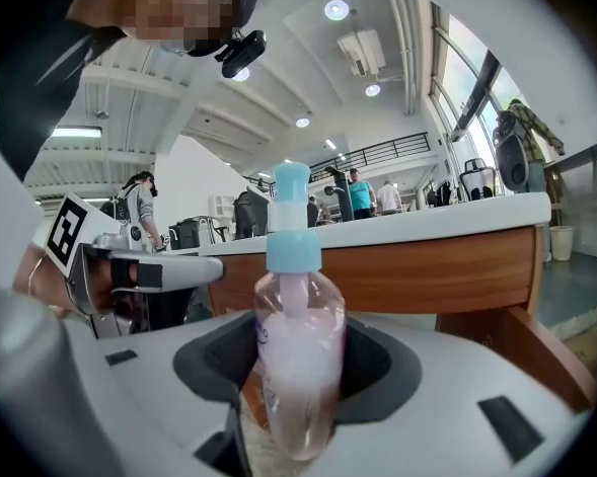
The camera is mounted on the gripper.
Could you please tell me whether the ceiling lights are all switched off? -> No, several of the ceiling lights are on.
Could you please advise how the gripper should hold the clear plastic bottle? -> Gently, keeping it upright.
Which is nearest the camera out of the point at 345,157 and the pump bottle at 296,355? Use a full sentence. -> Between the point at 345,157 and the pump bottle at 296,355, the one that comes first in depth is the pump bottle at 296,355.
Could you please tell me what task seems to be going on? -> A gripper seems to be picking up or moving a small bottle near a desk with an open drawer.
